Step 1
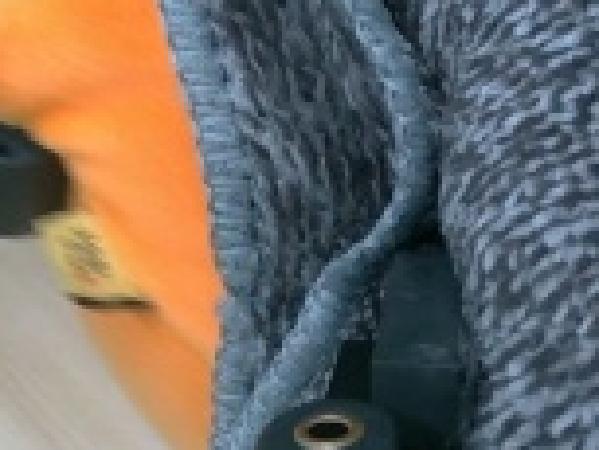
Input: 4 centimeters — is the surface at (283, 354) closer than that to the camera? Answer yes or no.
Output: No
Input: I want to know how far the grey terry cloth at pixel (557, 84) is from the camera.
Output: Depth: 7.8 centimeters.
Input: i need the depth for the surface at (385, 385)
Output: The depth is 7.4 centimeters.
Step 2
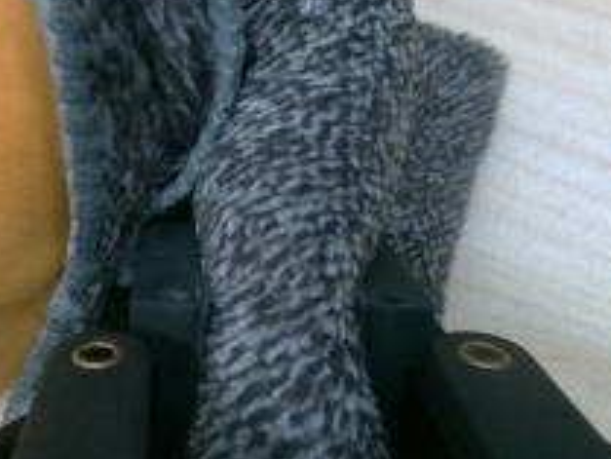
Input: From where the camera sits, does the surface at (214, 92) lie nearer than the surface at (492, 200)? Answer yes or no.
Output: Yes
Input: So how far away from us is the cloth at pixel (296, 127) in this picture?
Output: Estimated at 8.2 centimeters.
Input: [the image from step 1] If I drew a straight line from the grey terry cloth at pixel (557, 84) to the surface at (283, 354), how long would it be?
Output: Best guess: 4.1 centimeters.
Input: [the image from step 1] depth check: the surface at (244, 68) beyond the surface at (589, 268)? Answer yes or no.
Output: Yes
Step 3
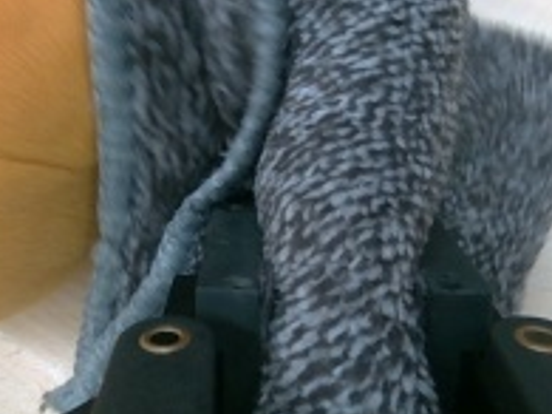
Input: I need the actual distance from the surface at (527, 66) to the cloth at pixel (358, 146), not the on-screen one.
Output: Roughly 6.1 centimeters in a straight line.
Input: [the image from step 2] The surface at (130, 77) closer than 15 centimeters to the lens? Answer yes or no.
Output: Yes
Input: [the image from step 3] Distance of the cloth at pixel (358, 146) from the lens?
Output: It's about 7.6 centimeters away.
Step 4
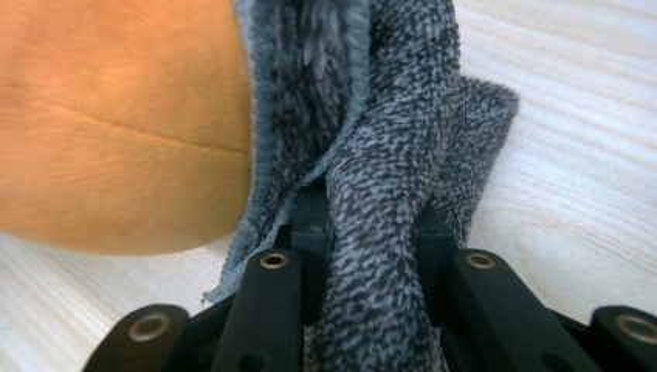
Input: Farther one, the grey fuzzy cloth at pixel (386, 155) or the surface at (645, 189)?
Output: Looks like the surface at (645, 189).
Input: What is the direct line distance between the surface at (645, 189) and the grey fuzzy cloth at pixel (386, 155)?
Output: roughly 10.4 centimeters
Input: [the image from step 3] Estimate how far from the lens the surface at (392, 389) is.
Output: The camera is 6.7 centimeters from the surface at (392, 389).
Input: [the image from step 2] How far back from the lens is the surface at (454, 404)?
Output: Its depth is about 6.8 centimeters.
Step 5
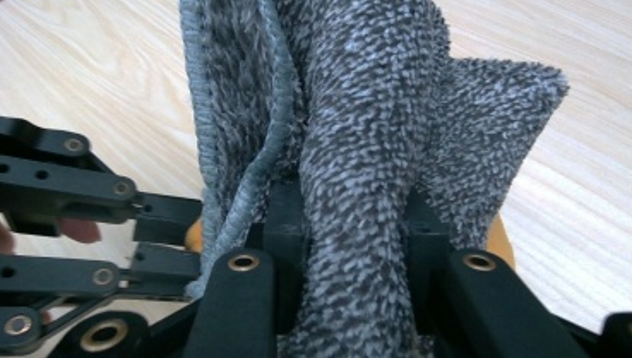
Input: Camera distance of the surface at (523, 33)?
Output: Around 29.7 centimeters.
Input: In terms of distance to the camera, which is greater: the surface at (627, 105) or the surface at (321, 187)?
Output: The surface at (627, 105) sits farther back.
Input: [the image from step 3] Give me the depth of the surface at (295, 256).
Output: I'd say 7.4 centimeters.
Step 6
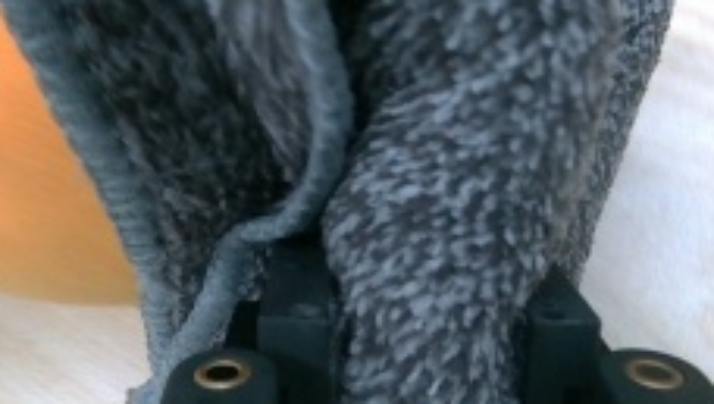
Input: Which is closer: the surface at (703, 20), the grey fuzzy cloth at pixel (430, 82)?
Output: The grey fuzzy cloth at pixel (430, 82) is nearer.
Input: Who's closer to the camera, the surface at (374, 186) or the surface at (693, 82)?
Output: the surface at (374, 186)
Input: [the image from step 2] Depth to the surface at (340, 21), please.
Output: Its depth is about 8.6 centimeters.
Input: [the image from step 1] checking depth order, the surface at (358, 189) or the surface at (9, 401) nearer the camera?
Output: That's the surface at (358, 189).
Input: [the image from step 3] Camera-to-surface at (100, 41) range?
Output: Its depth is about 8.7 centimeters.
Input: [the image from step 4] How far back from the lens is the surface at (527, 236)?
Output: Looks like 12.0 centimeters.
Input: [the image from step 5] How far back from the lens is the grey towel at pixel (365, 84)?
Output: Maybe 8.0 centimeters.
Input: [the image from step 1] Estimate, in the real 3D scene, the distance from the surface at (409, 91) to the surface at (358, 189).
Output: I'd say 1.2 centimeters.
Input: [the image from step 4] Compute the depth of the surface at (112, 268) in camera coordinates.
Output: It's 14.7 centimeters away.
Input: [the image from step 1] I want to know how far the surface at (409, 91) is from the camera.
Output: The camera is 9.0 centimeters from the surface at (409, 91).
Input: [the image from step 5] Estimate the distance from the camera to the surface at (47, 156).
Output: Around 13.0 centimeters.
